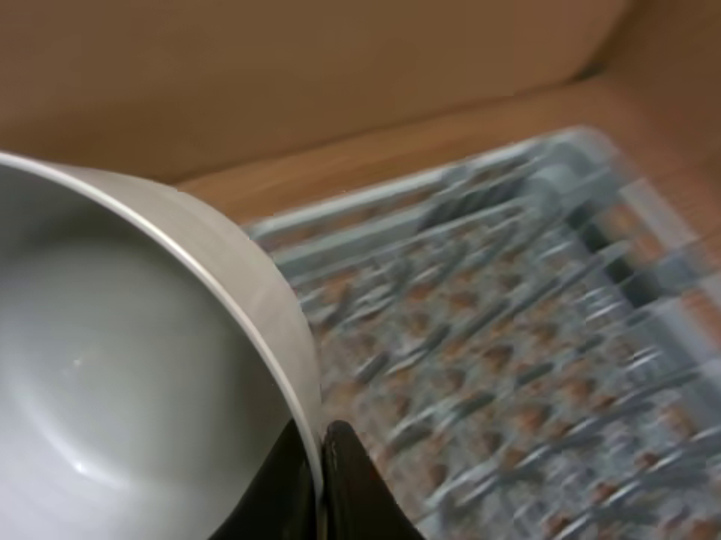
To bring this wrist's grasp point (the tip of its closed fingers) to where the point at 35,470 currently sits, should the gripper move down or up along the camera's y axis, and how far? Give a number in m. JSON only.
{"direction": "down", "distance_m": 0.021}

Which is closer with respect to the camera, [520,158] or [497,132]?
[520,158]

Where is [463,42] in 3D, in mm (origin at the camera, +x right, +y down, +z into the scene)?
(101, -227, 493)

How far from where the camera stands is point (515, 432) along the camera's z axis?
1.279 ft

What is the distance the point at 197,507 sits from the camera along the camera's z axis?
13.3cm

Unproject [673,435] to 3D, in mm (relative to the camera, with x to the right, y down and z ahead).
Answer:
(252, 134, 415)

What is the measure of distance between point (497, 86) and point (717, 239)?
0.299 meters

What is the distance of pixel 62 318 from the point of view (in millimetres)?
128

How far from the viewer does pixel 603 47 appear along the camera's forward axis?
2.020 feet

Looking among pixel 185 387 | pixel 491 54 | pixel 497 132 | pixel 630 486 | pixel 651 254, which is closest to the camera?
pixel 185 387

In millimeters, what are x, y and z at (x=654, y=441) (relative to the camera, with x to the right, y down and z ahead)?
(234, 138, 411)

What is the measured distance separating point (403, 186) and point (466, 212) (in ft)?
0.363

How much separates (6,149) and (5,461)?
282 millimetres

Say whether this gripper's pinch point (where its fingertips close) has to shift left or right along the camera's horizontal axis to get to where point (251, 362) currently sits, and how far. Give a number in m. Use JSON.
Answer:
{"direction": "left", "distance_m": 0.021}

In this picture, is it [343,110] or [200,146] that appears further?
[343,110]

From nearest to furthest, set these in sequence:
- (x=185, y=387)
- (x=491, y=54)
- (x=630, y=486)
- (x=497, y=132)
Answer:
(x=185, y=387) → (x=630, y=486) → (x=491, y=54) → (x=497, y=132)

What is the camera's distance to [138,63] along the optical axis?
32.1cm

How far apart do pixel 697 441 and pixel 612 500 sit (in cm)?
9.4

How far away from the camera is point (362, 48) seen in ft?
1.402

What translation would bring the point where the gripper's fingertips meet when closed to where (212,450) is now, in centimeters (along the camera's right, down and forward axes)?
(-3.4, 1.7, 4.1)

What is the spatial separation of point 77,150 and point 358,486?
375 millimetres

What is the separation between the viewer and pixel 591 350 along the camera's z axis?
44.1 centimetres

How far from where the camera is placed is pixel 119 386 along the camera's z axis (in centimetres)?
13.6

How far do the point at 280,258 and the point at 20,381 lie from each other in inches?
9.30

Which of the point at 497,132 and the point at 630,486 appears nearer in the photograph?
the point at 630,486

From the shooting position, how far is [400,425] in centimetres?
36.9

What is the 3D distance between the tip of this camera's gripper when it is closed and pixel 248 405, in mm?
44
